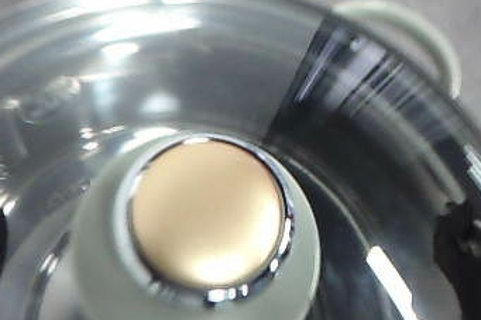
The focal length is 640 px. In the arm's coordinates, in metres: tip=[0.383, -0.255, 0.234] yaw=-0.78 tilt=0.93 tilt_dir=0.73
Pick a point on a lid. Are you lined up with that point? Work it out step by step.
Lid: pixel (116, 61)
Going straight down, the gripper lands at: (214, 275)
Offset right in the image ≈ -0.038 m
Offset up in the image ≈ 0.108 m
Image right, in the arm's axes = (cos(yaw), sin(yaw)) = (cos(-0.78), sin(-0.78)) = (0.711, -0.703)
Image up, in the arm's axes = (-sin(yaw), cos(yaw)) = (0.703, 0.711)
Move = offset right · image right + offset up · image up = -0.038 · (0.711, -0.703) + 0.108 · (0.703, 0.711) = (0.049, 0.104) m
Goal = tip + move = (0.383, -0.255) + (0.049, 0.104) = (0.432, -0.151) m
Distance to move = √(0.049² + 0.104²) = 0.115 m
Lined up (within 0.02 m)? 0.115 ≥ 0.02, so no
